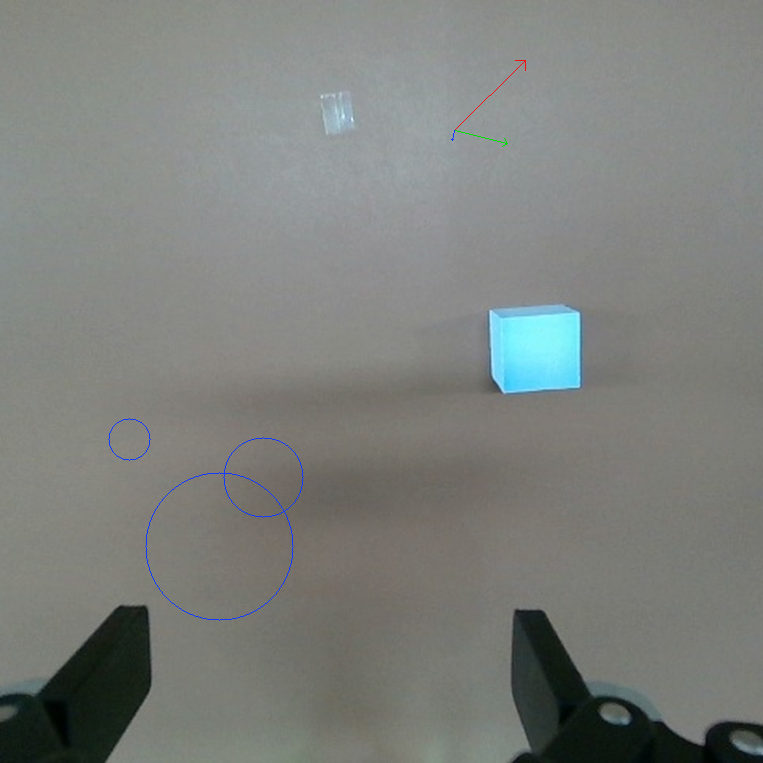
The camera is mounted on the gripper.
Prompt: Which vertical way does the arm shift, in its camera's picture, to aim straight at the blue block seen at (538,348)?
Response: up

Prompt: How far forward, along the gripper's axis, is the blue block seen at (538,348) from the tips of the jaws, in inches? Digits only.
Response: 12.9

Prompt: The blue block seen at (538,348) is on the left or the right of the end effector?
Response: right

